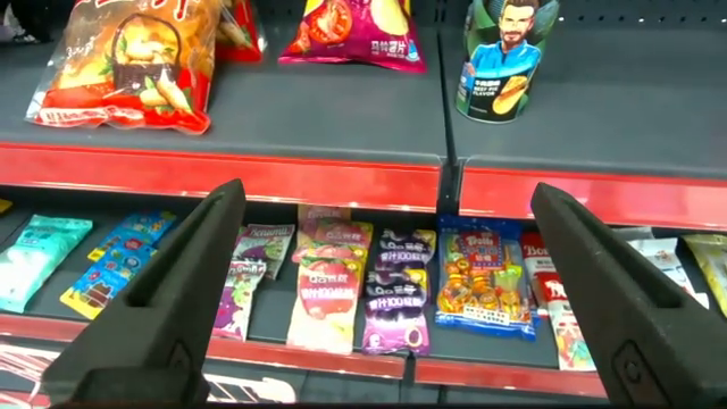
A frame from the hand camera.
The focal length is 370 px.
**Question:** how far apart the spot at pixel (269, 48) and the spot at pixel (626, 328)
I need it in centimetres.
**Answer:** 49.3 cm

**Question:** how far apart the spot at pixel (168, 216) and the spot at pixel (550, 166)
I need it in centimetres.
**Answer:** 86.5 cm

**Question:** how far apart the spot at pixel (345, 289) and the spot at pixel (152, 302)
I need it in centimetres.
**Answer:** 60.5 cm

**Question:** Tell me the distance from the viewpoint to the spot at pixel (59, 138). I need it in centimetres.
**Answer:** 35.6 cm

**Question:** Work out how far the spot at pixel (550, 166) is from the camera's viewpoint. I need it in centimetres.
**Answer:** 29.8 cm

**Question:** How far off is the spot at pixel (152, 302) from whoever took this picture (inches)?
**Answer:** 3.2 in

